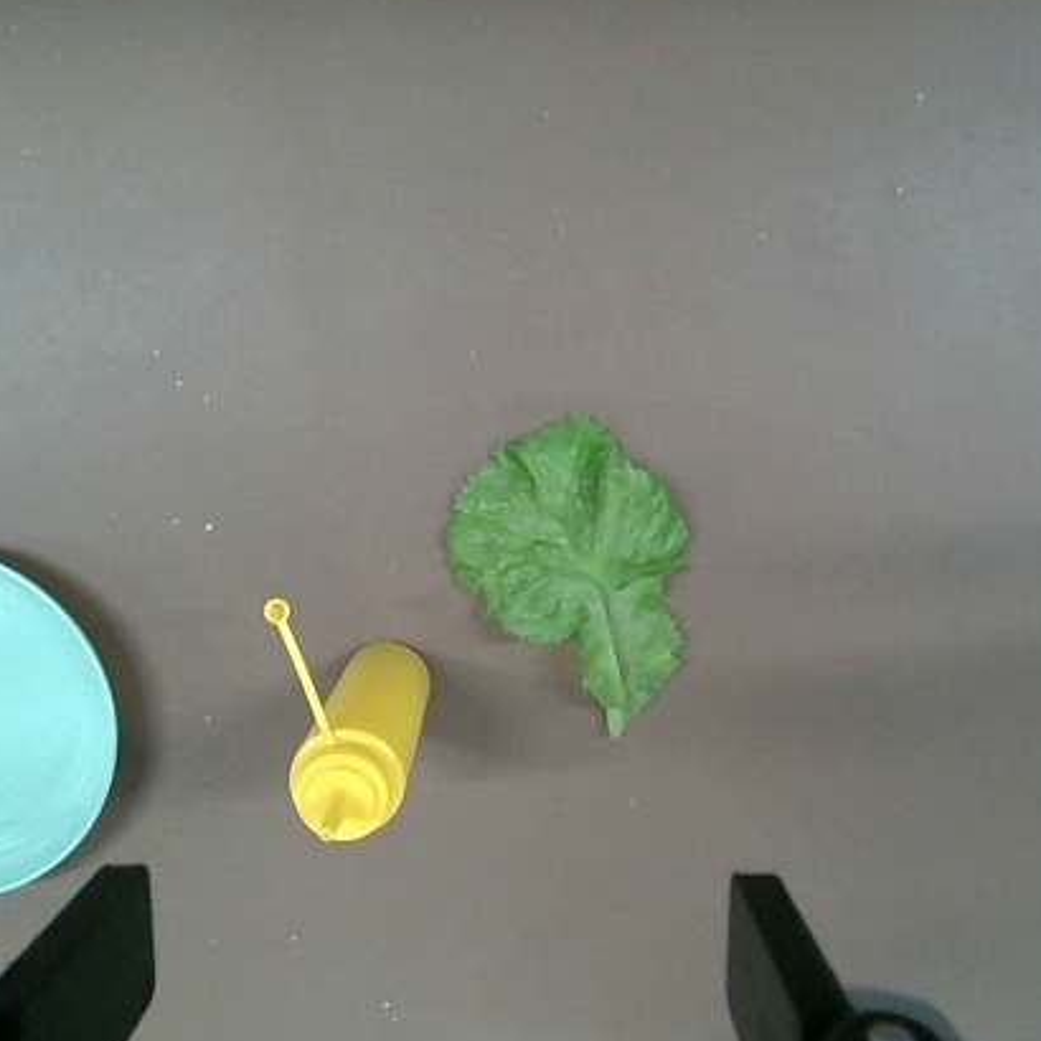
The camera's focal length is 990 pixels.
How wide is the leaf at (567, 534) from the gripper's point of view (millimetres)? 143
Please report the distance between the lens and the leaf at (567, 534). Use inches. 20.5
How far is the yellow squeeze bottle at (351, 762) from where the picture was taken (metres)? 0.394
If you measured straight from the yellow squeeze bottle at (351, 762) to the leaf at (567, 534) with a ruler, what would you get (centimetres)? 18.2
